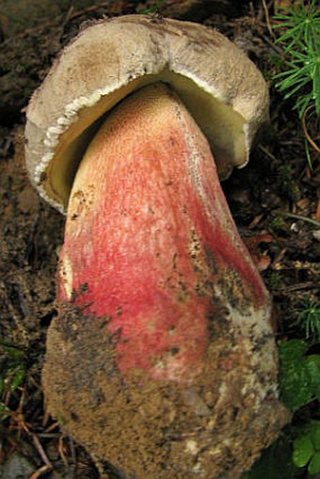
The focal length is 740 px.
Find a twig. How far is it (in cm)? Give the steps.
Pixel: (40, 450)
Endpoints: (31, 433), (52, 468)
Size in pixels = sqrt((52 - 31)**2 + (468 - 433)**2) = 41 px
True size ~ 1.6 cm
Distance = focal length * true size / size in pixels = 740 * 1.6 / 41 = 28.9 cm
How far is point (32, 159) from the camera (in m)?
0.278
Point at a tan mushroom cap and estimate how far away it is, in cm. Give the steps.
Pixel: (131, 70)
Endpoints: (27, 117), (255, 68)
Size in pixels = sqrt((255 - 27)**2 + (117 - 68)**2) = 233 px
True size ~ 8.4 cm
Distance = focal length * true size / size in pixels = 740 * 8.4 / 233 = 26.7 cm
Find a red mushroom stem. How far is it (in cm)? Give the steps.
Pixel: (157, 239)
Endpoints: (132, 95), (180, 380)
Size in pixels = sqrt((180 - 132)**2 + (380 - 95)**2) = 289 px
True size ~ 10.1 cm
Distance = focal length * true size / size in pixels = 740 * 10.1 / 289 = 25.9 cm
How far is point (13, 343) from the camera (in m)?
0.318
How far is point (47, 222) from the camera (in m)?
0.343
